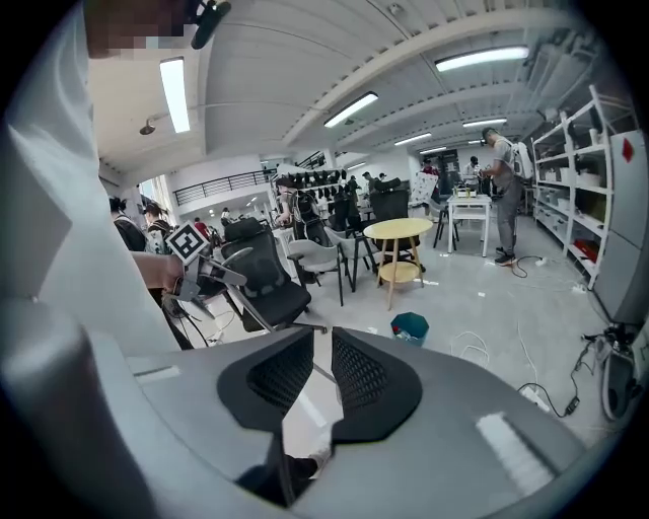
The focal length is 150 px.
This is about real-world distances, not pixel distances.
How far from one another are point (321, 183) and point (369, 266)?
2.479 meters

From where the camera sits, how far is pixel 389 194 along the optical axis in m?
1.847

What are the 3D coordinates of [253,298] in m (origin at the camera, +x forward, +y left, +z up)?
(1.260, 0.642, -0.398)

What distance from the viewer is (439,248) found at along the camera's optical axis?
209.7 cm

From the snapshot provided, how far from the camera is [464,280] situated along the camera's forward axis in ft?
4.305

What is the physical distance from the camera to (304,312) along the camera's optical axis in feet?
5.119

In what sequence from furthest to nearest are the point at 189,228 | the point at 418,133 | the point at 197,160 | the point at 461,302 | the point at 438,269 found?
the point at 418,133 > the point at 197,160 > the point at 438,269 > the point at 461,302 > the point at 189,228

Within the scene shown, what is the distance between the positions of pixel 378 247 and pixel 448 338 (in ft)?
3.564

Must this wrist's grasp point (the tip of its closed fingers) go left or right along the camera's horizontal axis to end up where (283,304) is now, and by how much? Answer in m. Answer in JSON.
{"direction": "left", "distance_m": 0.290}

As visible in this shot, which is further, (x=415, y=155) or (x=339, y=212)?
(x=415, y=155)

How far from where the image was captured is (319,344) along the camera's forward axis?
114.6cm

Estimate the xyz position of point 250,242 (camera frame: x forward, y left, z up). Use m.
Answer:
(1.322, 0.681, 0.099)

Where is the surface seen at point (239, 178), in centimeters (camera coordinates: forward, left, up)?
(667.2, 428.5, 374.1)

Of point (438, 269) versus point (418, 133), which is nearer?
point (438, 269)

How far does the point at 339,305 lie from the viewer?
154.7 centimetres

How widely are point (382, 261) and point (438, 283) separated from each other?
0.689 m

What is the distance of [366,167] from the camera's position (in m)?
5.894

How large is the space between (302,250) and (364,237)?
0.626 metres

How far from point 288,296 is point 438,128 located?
6031mm

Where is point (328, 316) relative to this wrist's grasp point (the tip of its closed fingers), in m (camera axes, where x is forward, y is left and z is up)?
(1.329, -0.031, -0.563)

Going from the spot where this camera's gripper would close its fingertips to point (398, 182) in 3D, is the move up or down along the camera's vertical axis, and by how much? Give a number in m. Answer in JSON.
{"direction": "up", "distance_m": 0.947}

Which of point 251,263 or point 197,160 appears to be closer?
point 251,263

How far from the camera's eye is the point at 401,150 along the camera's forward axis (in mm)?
4872

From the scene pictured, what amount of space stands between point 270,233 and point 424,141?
681.5cm

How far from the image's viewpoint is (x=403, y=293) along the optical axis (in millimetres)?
1456

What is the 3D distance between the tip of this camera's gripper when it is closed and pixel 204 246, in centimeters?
28.4

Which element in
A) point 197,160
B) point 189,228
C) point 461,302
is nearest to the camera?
point 189,228
